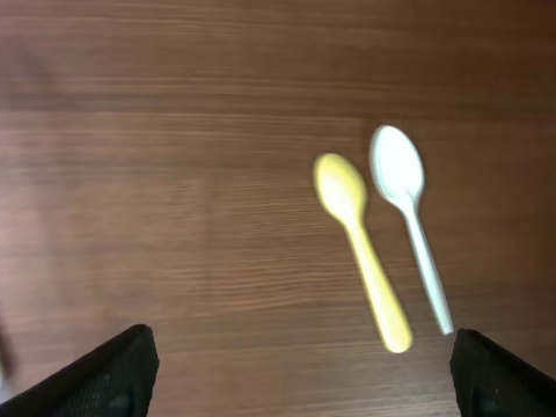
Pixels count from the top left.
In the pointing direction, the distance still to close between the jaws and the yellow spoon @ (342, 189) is 19cm.
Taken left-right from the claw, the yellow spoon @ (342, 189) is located 3cm right.
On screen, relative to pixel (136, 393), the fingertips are higher.
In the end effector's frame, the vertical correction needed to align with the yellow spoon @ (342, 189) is 3cm down.
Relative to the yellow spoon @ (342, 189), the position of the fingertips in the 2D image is lower.
